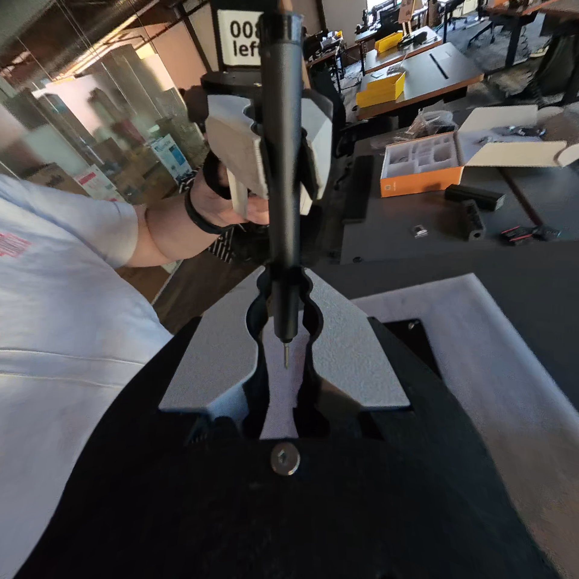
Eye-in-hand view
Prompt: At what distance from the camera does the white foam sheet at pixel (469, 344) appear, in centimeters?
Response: Its depth is about 24.8 centimeters.

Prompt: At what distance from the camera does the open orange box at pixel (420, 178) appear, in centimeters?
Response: Its depth is about 97.1 centimeters.

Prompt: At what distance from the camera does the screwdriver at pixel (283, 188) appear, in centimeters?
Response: Its depth is about 11.2 centimeters.

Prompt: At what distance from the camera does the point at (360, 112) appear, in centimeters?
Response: Its depth is about 178.5 centimeters.

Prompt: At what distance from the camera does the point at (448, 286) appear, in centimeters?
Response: Its depth is about 29.9 centimeters.

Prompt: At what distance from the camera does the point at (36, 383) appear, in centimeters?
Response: Its depth is about 21.7 centimeters.

